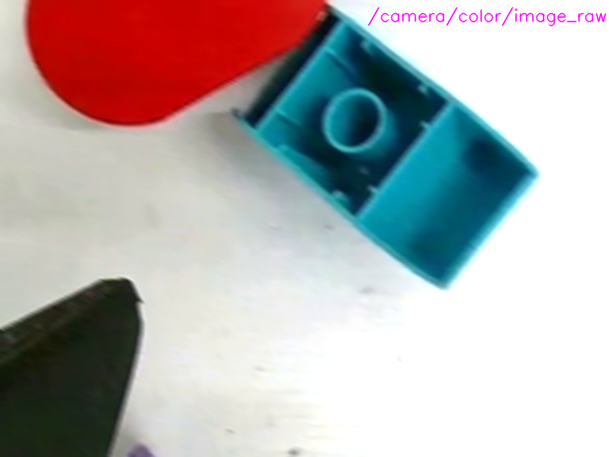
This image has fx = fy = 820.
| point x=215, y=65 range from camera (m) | 0.169 |
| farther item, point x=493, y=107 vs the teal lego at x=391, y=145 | point x=493, y=107 |
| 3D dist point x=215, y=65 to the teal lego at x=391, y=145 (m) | 0.039 |
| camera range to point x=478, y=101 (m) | 0.202 |
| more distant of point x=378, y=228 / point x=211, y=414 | point x=211, y=414 |
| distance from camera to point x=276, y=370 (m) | 0.216 |
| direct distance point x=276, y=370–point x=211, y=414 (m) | 0.020 |
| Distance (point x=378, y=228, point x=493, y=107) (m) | 0.064 |
